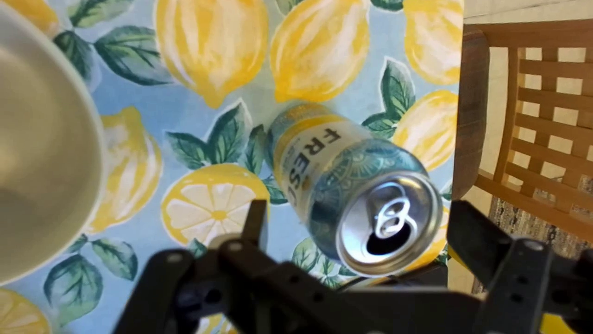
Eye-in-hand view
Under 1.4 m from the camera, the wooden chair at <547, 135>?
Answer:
yes
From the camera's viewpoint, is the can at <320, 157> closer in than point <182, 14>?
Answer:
yes
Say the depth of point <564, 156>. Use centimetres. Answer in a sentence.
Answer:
From the lens, point <564, 156> is about 61.2 cm away.
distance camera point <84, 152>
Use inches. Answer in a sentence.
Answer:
The estimated depth of point <84, 152> from the camera is 7.0 in.
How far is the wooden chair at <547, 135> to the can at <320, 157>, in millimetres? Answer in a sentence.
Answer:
The can at <320, 157> lies at a distance from the wooden chair at <547, 135> of about 650 mm.
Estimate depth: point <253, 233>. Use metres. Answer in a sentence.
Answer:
Point <253, 233> is at a depth of 0.123 m.
